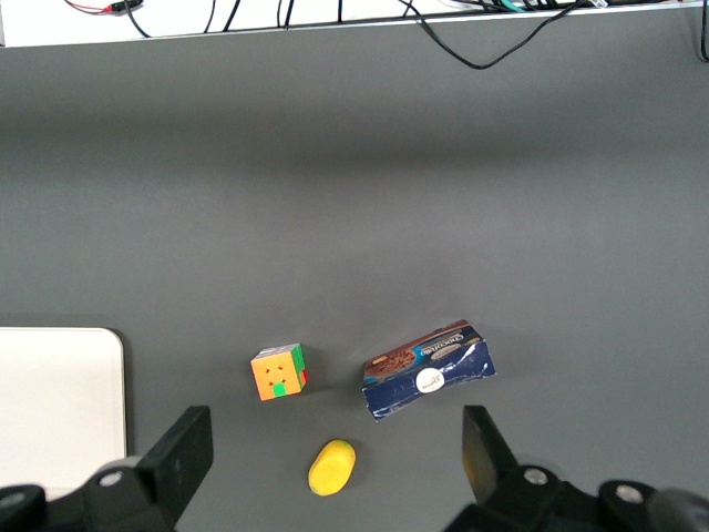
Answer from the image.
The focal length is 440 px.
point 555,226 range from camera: 61.7 centimetres
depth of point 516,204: 61.8 centimetres
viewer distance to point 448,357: 51.8 centimetres
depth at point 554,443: 63.2 centimetres
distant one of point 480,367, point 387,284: point 387,284
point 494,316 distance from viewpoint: 62.5 centimetres
